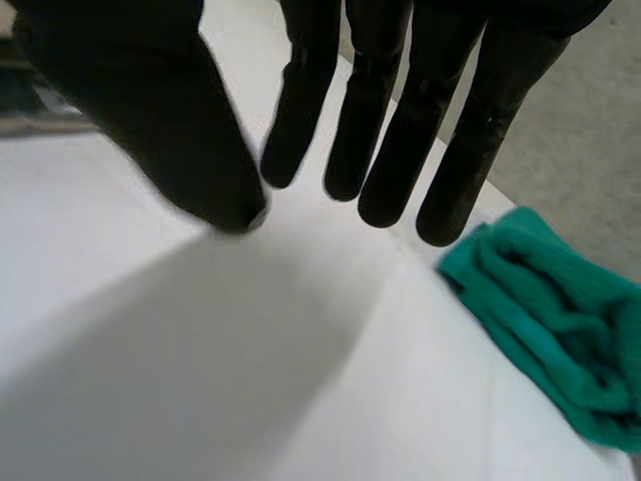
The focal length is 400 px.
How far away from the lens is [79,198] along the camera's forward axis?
17.1cm

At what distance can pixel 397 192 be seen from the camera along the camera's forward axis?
0.13 metres

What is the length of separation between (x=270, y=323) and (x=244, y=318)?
1.3 centimetres

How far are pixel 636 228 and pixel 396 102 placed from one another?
1.325ft

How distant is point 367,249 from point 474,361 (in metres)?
0.10

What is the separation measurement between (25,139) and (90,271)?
76mm

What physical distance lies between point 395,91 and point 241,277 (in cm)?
54.1

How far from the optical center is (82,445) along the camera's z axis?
4.50 inches

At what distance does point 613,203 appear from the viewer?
0.57m

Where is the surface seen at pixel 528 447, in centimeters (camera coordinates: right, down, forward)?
(12.3, 12.3, 22.8)

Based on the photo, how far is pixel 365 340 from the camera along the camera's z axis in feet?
0.69

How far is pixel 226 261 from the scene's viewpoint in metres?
0.19

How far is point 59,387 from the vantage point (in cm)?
12.1

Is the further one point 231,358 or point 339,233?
point 339,233

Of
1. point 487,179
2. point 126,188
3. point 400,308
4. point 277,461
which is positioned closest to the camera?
point 277,461

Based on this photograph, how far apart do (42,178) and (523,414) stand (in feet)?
0.95

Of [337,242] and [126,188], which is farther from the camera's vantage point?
[337,242]

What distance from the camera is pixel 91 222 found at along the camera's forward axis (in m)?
0.17

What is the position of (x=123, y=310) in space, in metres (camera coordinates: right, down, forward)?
(-0.073, 0.028, 0.149)

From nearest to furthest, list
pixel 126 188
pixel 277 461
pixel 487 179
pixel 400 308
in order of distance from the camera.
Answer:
pixel 277 461
pixel 126 188
pixel 400 308
pixel 487 179

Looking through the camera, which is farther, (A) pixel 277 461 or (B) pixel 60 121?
(B) pixel 60 121

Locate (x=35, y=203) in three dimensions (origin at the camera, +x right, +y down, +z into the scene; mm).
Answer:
(-113, -13, 157)

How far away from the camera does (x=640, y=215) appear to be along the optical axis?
22.33 inches
